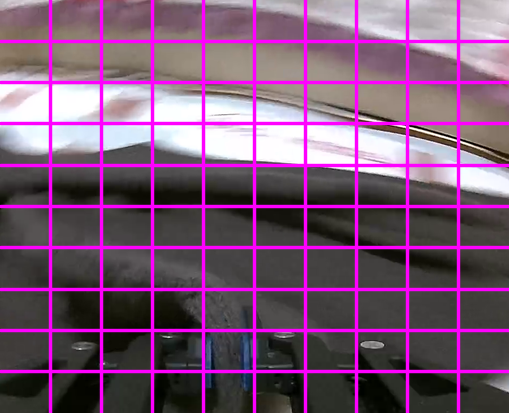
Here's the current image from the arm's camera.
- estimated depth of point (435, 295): 345 millimeters
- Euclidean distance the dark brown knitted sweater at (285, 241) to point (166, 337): 284 millimeters
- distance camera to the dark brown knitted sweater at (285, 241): 375 millimeters
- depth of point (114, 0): 525 millimeters
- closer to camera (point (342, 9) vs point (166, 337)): Point (166, 337)
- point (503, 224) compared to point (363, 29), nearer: Point (503, 224)
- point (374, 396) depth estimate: 76 millimeters
